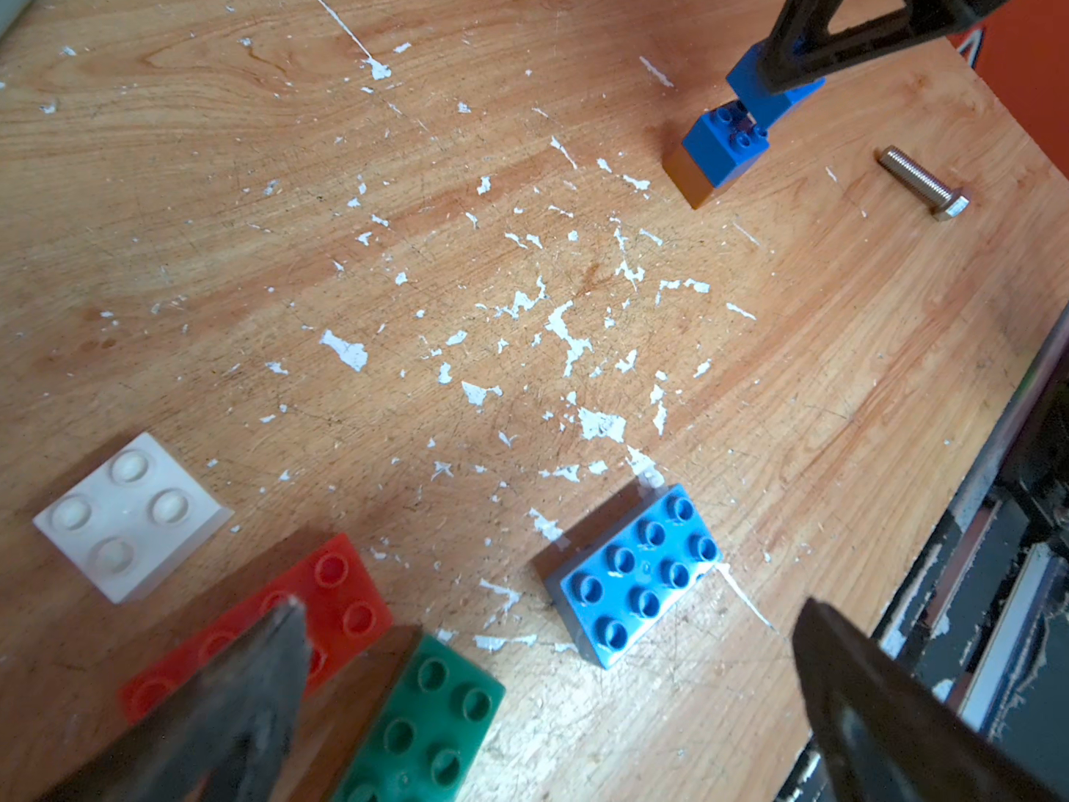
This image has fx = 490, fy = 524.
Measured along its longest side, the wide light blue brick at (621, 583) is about 2.6 inches.
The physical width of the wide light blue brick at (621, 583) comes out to 1.4 inches.
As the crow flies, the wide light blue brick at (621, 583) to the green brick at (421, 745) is 3.1 inches.
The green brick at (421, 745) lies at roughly 5.8 inches from the camera.
